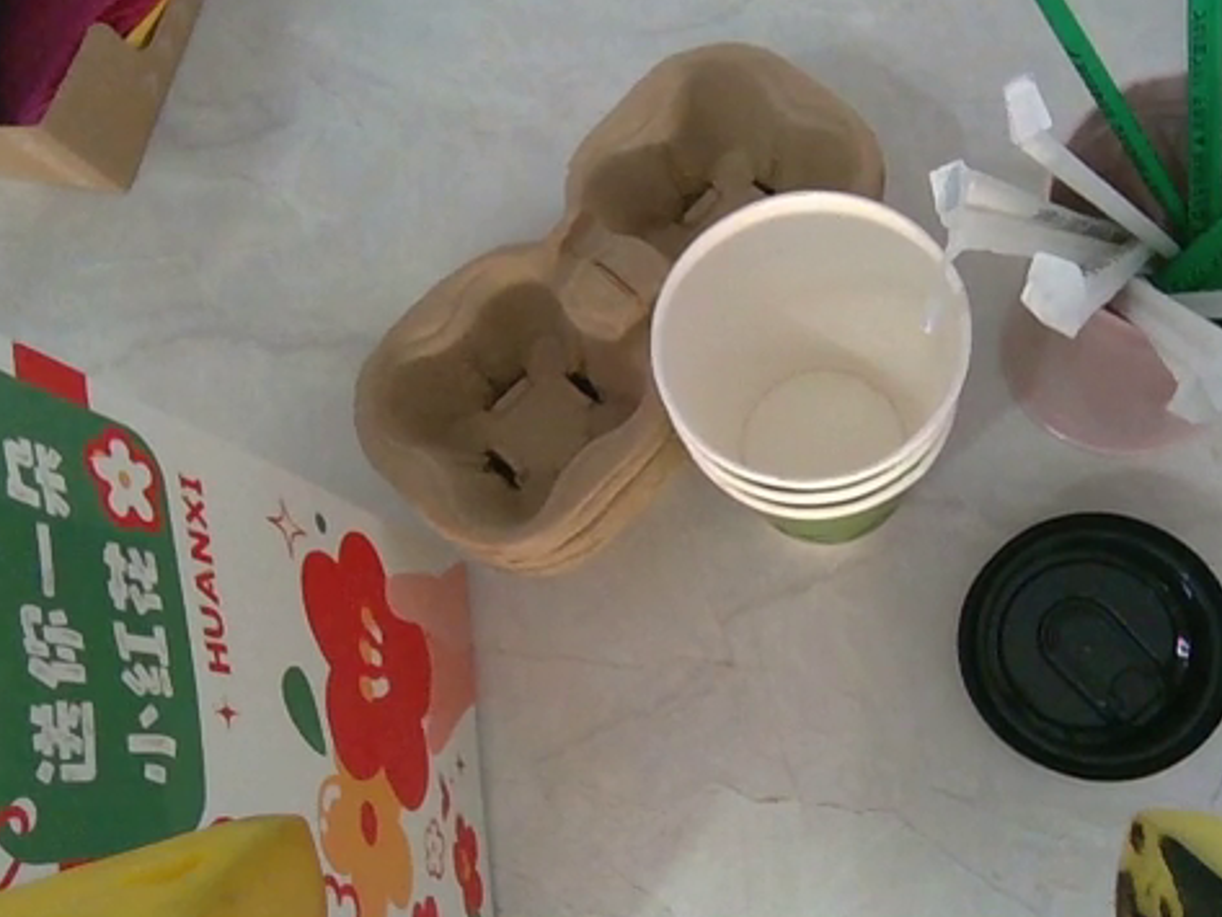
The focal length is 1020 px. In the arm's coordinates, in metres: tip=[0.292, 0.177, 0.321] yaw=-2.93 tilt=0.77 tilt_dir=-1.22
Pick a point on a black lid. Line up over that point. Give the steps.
Black lid: pixel (1101, 636)
Where the gripper would land: (822, 819)
Offset right in the image: about 0.102 m
Offset up in the image: about 0.062 m
Image right, in the arm's axes = (cos(yaw), sin(yaw)) = (cos(-2.93), sin(-2.93)) = (-0.978, -0.210)
Image up, in the arm's axes = (-sin(yaw), cos(yaw)) = (0.210, -0.978)
Move = offset right * image right + offset up * image up = 0.102 * (-0.978, -0.210) + 0.062 * (0.210, -0.978) = (-0.087, -0.082) m
New position = tip + move = (0.292, 0.177) + (-0.087, -0.082) = (0.205, 0.095) m
Distance to move = sqrt((-0.087)^2 + (-0.082)^2) = 0.120 m
Lined up to begin with (within 0.02 m)? 0.120 >= 0.02, so no
